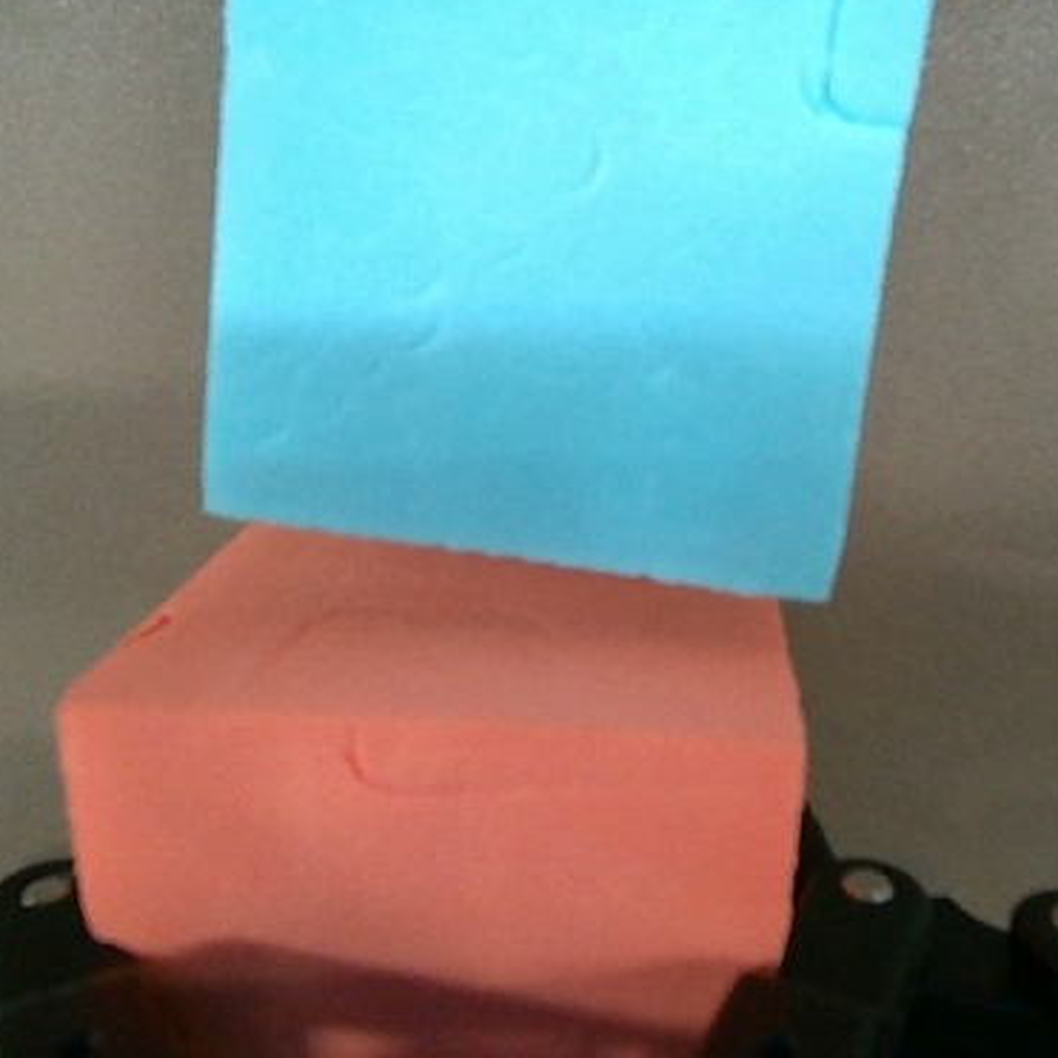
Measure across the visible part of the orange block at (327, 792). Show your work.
Real size: about 6.1 cm
Edge pixels: (67, 792), (802, 792)
Size in the image = 802 - 67 = 735 px
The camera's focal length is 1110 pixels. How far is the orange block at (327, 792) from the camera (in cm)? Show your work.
Depth = focal length * real size / size in the image = 1110 * 6.1 / 735 = 9.2 cm
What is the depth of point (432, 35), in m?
0.092
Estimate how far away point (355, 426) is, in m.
0.099
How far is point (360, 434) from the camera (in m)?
0.099
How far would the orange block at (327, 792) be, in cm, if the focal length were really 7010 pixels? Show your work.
Depth = focal length * real size / size in the image = 7010 * 6.1 / 735 = 58.2 cm
